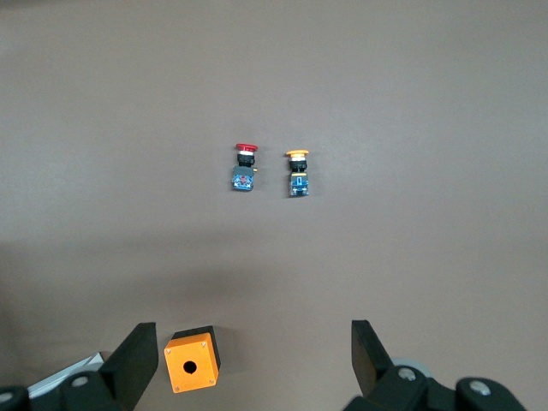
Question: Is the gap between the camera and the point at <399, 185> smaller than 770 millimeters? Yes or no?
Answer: yes

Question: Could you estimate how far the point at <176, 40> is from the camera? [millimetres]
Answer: Roughly 565 millimeters.

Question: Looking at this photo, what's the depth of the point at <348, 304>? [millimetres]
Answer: Somewhere near 604 millimeters.

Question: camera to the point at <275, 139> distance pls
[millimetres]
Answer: Roughly 580 millimeters from the viewpoint.

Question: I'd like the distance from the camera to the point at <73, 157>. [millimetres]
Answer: Close to 575 millimeters.

